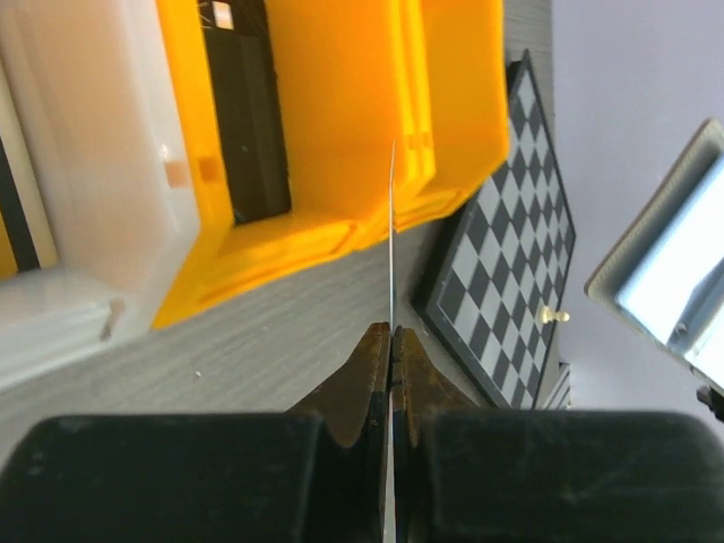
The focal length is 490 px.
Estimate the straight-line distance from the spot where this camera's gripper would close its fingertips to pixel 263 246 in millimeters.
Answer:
80

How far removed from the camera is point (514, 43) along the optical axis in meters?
0.517

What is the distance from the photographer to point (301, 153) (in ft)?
0.851

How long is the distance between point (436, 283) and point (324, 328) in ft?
0.359

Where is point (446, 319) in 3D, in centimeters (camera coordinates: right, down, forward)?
(6.9, 3.9, 39.4)

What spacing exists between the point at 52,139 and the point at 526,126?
0.451 meters

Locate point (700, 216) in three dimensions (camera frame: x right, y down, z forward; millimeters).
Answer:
(170, -28, 232)

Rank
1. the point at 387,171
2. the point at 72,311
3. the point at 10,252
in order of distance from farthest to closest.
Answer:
the point at 387,171, the point at 10,252, the point at 72,311

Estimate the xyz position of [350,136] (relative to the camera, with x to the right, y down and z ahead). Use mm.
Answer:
(-5, -66, 240)

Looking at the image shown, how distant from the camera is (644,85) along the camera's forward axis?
59.0 centimetres

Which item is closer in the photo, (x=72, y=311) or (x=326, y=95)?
(x=72, y=311)

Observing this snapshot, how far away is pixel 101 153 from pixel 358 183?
0.402ft

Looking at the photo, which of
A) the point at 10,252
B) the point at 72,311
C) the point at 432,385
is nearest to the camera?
the point at 432,385

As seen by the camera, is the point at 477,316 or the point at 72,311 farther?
the point at 477,316

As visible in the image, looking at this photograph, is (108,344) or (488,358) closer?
(108,344)

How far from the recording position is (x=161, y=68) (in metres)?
0.132

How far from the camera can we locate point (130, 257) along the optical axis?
152 millimetres

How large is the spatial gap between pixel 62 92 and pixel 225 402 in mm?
158

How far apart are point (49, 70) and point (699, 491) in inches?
7.30

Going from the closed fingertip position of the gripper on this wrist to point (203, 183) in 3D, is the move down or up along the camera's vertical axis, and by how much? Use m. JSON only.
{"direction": "up", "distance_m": 0.044}

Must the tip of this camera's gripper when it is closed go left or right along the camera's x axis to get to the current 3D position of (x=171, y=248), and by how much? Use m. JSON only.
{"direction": "left", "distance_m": 0.062}

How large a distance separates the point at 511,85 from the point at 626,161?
0.865 feet

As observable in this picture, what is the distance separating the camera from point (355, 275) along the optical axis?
1.081 ft

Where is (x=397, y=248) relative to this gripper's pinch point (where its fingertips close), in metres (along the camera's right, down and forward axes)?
(0.019, -0.036, 0.217)

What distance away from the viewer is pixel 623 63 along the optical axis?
597 millimetres

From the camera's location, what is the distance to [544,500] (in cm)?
2.9

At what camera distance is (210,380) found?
0.245m
